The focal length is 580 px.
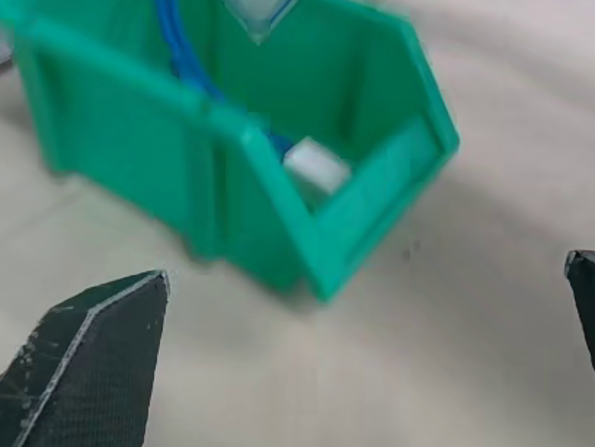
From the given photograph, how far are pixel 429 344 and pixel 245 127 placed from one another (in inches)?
3.85

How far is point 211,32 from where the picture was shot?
289 mm

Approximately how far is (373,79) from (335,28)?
0.028m

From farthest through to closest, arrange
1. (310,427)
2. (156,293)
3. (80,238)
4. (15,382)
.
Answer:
(80,238) → (310,427) → (156,293) → (15,382)

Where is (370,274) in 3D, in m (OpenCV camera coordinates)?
(0.028, 0.020, 0.223)

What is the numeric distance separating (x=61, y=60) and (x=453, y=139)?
0.547 feet

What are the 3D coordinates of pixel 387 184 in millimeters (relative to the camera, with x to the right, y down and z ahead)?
(36, -16, 232)

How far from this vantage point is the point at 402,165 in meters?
0.241

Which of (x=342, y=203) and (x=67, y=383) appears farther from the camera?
(x=342, y=203)

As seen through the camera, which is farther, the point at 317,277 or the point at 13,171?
the point at 13,171

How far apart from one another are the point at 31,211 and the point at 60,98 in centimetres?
4.8

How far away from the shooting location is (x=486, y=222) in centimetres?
25.4

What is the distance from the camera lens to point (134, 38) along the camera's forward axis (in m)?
0.268

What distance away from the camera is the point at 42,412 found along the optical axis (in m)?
0.060

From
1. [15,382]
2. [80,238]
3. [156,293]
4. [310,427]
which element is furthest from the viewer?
[80,238]

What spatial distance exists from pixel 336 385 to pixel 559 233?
0.134 m

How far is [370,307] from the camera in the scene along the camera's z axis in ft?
0.692

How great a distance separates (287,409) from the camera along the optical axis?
7.05 inches

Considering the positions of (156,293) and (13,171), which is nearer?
(156,293)

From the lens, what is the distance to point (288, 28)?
271 millimetres

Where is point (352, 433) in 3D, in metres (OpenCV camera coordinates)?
(0.017, 0.065, 0.174)

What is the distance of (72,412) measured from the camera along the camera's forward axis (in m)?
0.065

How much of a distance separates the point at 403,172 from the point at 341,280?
0.201 feet
